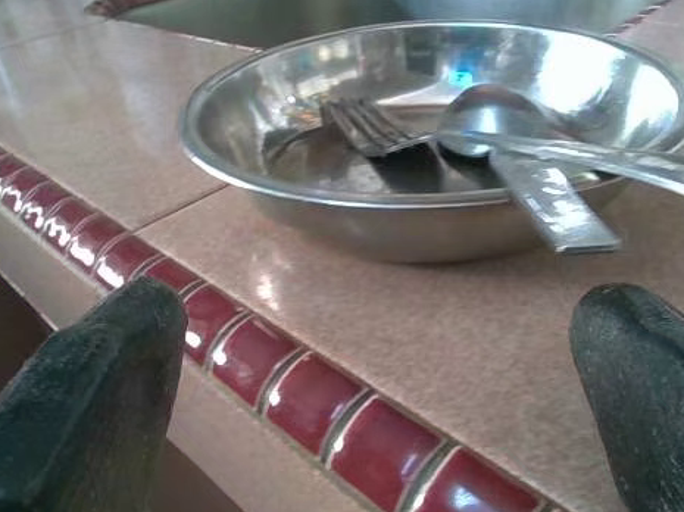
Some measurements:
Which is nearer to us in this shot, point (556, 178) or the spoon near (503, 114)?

I'd say point (556, 178).

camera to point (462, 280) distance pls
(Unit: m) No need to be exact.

I'd estimate 0.15 metres.

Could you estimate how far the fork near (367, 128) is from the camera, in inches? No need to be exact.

It's about 8 inches away.

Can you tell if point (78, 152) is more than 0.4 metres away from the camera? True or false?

False

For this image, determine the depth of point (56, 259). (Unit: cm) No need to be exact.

I'd say 19 centimetres.

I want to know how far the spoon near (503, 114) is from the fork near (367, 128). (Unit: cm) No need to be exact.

It comes to 5 centimetres.

